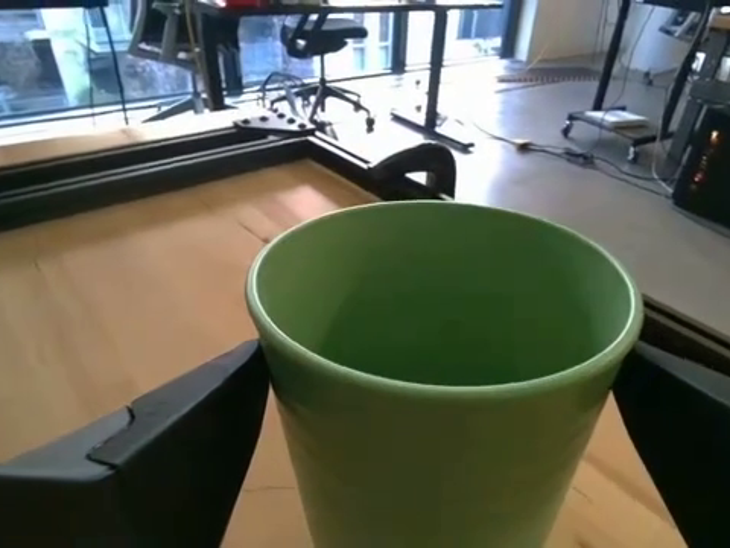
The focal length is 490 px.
Query: What's the distance to point (x=15, y=439) from the camera position?
Result: Approximately 22.1 centimetres.
Query: What's the depth to the cup near (x=441, y=350)?
Result: Approximately 14.7 centimetres.
Query: Is point (x=131, y=160) set back farther from the camera than point (x=561, y=92)? (Y/N)
Result: N.
Query: From this vantage point, how far off is point (x=353, y=343)?
Result: Approximately 14.3 centimetres.
Query: How far off is point (x=528, y=241) from whoever took this picture?
Result: Approximately 12.5 centimetres.
Query: How far is point (x=88, y=437) from where the picture was taken?
Result: Approximately 6.7 centimetres.
